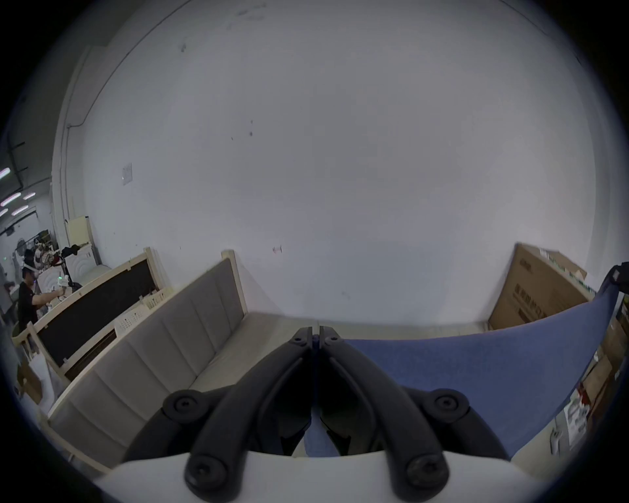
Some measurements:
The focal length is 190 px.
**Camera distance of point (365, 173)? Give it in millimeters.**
670

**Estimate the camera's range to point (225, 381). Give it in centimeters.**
59.0

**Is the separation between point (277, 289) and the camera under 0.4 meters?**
No.

